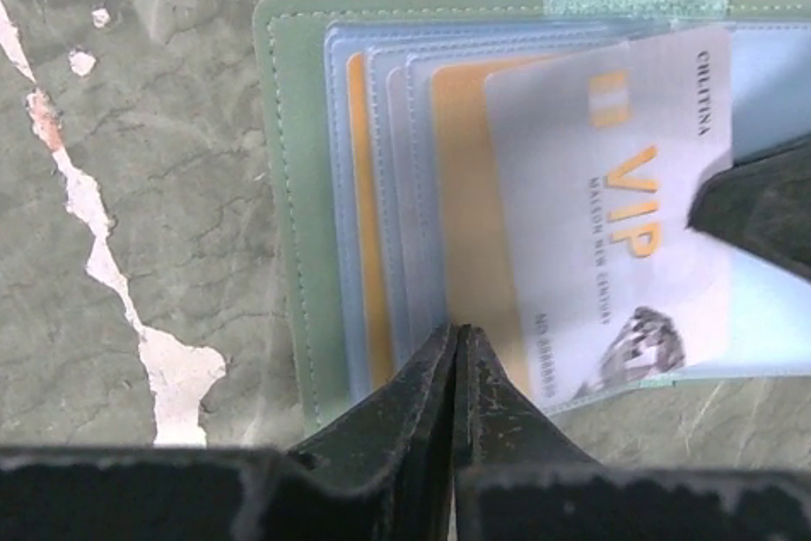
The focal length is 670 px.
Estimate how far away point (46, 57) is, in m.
0.115
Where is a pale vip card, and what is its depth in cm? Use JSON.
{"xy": [610, 137], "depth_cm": 14.9}
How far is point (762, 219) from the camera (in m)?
0.147
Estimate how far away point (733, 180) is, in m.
0.149
